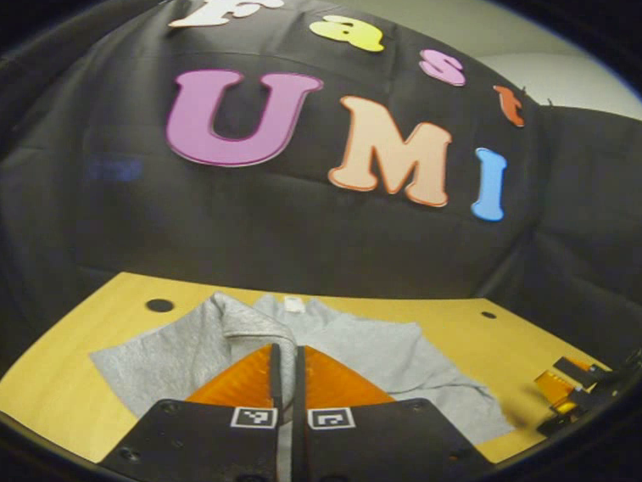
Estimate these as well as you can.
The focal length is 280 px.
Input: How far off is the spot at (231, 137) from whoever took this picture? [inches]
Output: 19.3in
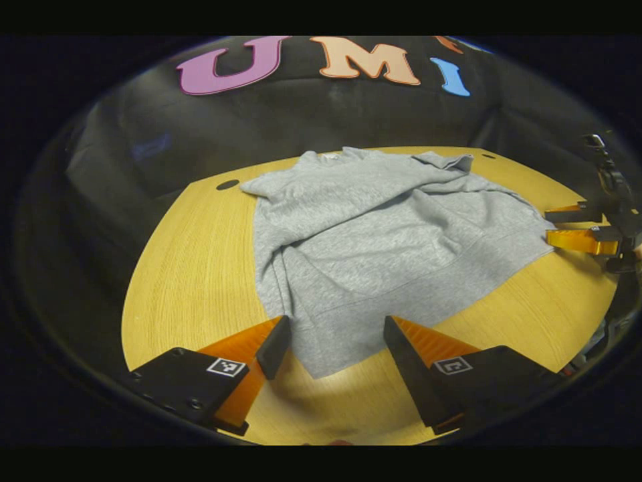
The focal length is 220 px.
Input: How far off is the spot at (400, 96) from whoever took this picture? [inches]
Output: 19.3in
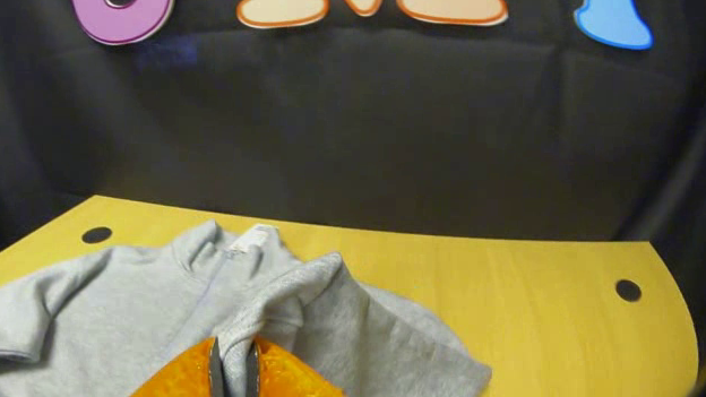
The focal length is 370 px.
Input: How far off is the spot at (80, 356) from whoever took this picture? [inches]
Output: 10.4in
